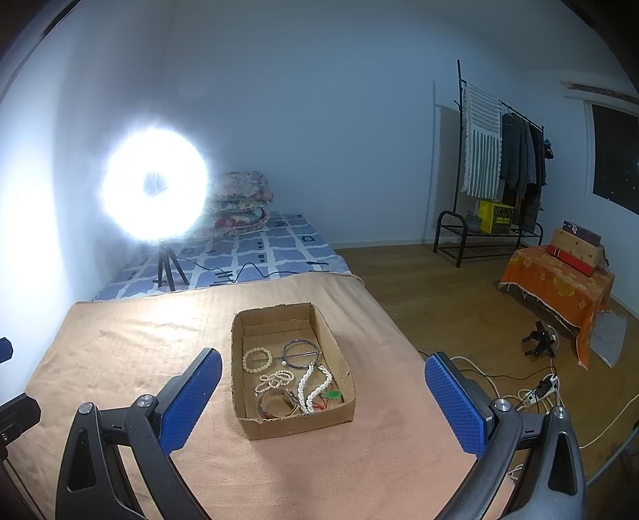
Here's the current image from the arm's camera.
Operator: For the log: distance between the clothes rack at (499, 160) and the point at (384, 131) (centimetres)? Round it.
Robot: ~104 centimetres
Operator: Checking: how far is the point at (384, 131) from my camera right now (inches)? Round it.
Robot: It's 64 inches away.
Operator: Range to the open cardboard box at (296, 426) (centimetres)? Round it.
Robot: It's 29 centimetres away.
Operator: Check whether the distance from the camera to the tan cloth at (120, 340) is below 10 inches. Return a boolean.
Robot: False
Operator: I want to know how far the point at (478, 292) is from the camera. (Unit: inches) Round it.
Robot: It's about 53 inches away.
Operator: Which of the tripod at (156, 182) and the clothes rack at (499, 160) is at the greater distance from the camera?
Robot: the clothes rack
